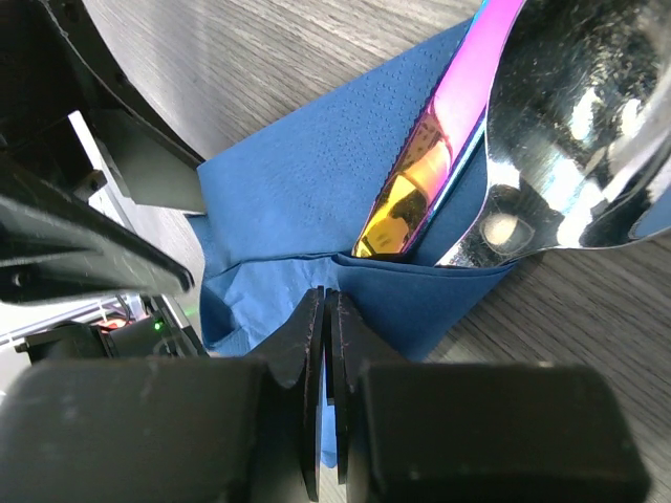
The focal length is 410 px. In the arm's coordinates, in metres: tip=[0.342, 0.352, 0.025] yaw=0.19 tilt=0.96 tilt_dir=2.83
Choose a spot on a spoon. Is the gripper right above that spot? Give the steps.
Spoon: at (579, 131)
Going straight down, the gripper lands at: (332, 299)
Gap right in the picture: about 0.069 m
Gap up in the picture: about 0.070 m
Picture right, in the arm's axes = (cos(yaw), sin(yaw)) = (cos(0.19), sin(0.19)) = (0.982, 0.189)
Picture up, in the arm's axes = (-sin(yaw), cos(yaw)) = (-0.189, 0.982)
Move = gap right * picture right + gap up * picture up = 0.069 * (0.982, 0.189) + 0.070 * (-0.189, 0.982) = (0.055, 0.082) m
Target = tip + move = (0.342, 0.352) + (0.055, 0.082) = (0.397, 0.434) m
Distance to move = sqrt(0.055^2 + 0.082^2) = 0.099 m
Lined up (within 0.02 m)? 0.099 >= 0.02, so no
